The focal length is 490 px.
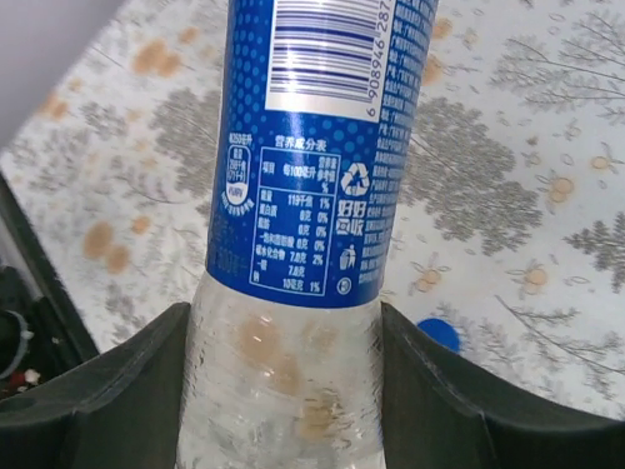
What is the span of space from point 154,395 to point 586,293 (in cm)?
26.0

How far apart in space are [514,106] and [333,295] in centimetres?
28.5

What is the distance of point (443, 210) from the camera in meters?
0.334

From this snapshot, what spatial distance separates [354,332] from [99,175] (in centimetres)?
46.4

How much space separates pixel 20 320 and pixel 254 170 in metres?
0.442

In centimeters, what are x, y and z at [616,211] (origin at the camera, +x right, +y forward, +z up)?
(17.5, 28.9, 1.3)

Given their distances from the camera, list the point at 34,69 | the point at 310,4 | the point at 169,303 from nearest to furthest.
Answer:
the point at 310,4 → the point at 169,303 → the point at 34,69

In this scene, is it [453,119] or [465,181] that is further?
[453,119]

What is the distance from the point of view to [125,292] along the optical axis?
1.410 ft

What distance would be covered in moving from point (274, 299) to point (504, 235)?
0.241 meters

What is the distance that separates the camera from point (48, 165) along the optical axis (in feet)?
1.823

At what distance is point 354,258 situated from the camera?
10.8cm

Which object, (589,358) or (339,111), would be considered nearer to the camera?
(339,111)

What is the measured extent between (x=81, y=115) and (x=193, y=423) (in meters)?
0.538

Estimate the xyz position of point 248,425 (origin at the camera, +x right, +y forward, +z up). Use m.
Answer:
(-0.015, 0.114, -0.045)

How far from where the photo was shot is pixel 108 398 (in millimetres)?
77

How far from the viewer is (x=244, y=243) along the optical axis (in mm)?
107

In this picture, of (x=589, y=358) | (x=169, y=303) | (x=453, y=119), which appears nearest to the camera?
(x=589, y=358)

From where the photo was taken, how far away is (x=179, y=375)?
0.121m

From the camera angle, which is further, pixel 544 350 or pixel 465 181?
pixel 465 181

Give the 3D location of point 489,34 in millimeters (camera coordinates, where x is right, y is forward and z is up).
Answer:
(129, 370, 146)

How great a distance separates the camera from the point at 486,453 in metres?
0.064

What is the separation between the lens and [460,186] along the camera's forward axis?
0.335m
